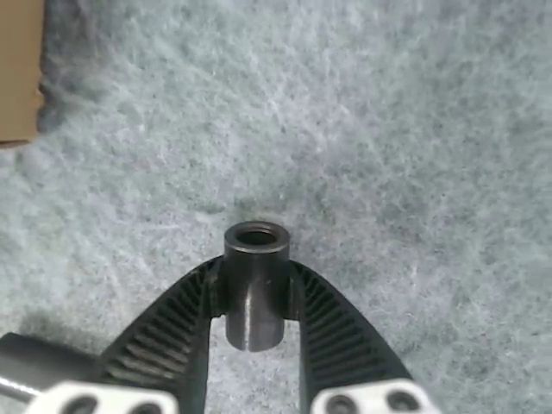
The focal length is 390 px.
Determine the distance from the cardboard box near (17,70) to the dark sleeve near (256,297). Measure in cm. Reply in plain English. The segment joining the cardboard box near (17,70) and the dark sleeve near (256,297) has a length of 9.0 centimetres.
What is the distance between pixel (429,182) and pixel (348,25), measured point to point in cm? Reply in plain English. Pixel (429,182) and pixel (348,25) sit about 5.6 centimetres from each other.
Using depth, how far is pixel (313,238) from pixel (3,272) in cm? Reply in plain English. The Euclidean distance from pixel (313,238) to pixel (3,272) measures 10.6 centimetres.
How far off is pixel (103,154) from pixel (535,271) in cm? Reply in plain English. The estimated distance from pixel (103,154) to pixel (535,271) is 15.2 centimetres.
